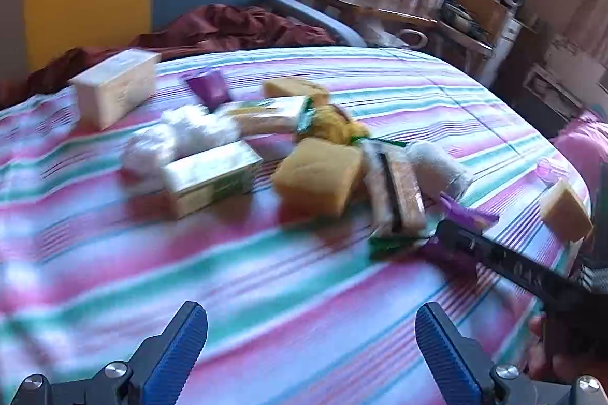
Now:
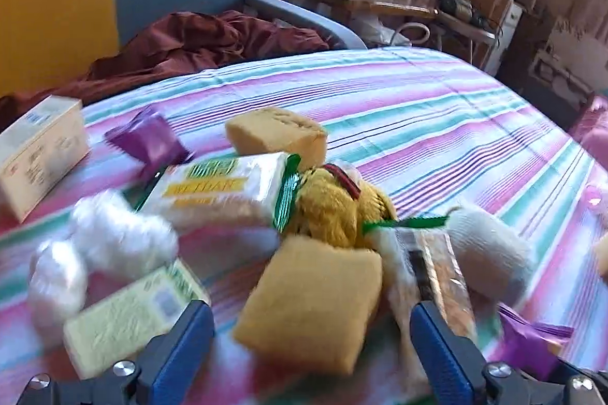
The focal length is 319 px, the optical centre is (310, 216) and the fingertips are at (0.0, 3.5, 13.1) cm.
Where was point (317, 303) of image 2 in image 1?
[322, 166]
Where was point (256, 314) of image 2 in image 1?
[287, 168]
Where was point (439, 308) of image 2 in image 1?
[397, 184]
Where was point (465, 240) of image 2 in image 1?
[418, 156]
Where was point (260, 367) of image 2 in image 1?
[283, 211]
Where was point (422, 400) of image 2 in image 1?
[387, 239]
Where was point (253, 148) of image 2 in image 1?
[282, 94]
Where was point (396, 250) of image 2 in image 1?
[370, 151]
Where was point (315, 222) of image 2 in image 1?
[322, 131]
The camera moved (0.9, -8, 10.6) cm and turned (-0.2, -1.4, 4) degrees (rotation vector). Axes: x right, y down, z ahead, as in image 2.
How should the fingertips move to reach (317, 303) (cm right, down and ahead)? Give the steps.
Same point in image 1: (322, 166)
Lens distortion: small
With the camera's turn undone = (322, 166) rotated by (0.2, 1.4, -4) degrees = (326, 164)
Parallax in y = 164 - 303 = -139 px
Pixels from centre = 164 - 216 = -52 px
Depth = (focal length * move down - pixels from centre * move ahead) / parallax = (319 * (-8) - (-52) * 10.6) / (-139) = (-2552 - (-551.2)) / (-139) = -2000.8 / (-139) = 14.4 cm
Right of the camera = (x - centre x) * depth / focal length = (317 - 310) * 14.4 / 319 = 0.3 cm
Down from the camera = (y - centre y) * depth / focal length = (303 - 216) * 14.4 / 319 = 3.9 cm
Offset = (right, down, depth) - fingertips = (0.3, 3.9, 14.4) - (0.0, 3.5, 13.1) = (0.3, 0.4, 1.3) cm
If I closed now, would that point be between the fingertips? maybe
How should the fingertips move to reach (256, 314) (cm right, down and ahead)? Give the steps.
Same point in image 1: (287, 168)
Lens distortion: small
With the camera's turn undone = (287, 168) rotated by (0.2, 1.4, -4) degrees = (291, 168)
Parallax in y = 168 - 314 = -146 px
Pixels from centre = 168 - 216 = -48 px
Depth = (focal length * move down - pixels from centre * move ahead) / parallax = (319 * (-8) - (-48) * 10.6) / (-146) = (-2552 - (-508.8)) / (-146) = -2043.2 / (-146) = 14.0 cm
Right of the camera ~ -2.5 cm
Down from the camera ~ 4.5 cm
Offset = (right, down, depth) - fingertips = (-2.5, 4.5, 14.0) - (0.0, 3.5, 13.1) = (-2.5, 1.0, 0.9) cm
If I closed now, would that point be between the fingertips? maybe
